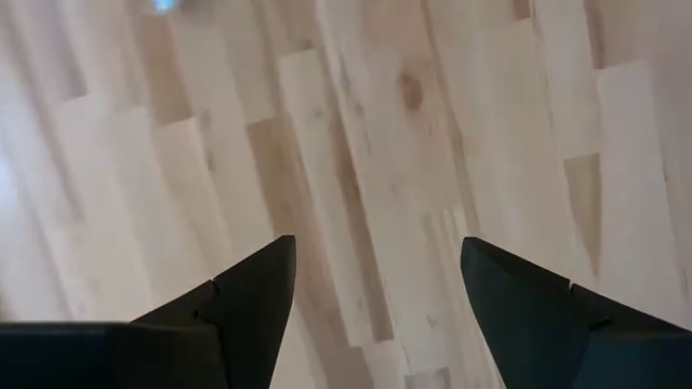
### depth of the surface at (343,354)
33.4 cm.

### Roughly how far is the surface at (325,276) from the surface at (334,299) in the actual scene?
Close to 2.4 cm.

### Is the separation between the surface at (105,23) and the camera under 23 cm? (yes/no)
no

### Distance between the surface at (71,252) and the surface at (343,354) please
About 28.0 cm apart.

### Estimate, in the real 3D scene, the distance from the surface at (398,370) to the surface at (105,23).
My estimate is 41.7 cm.

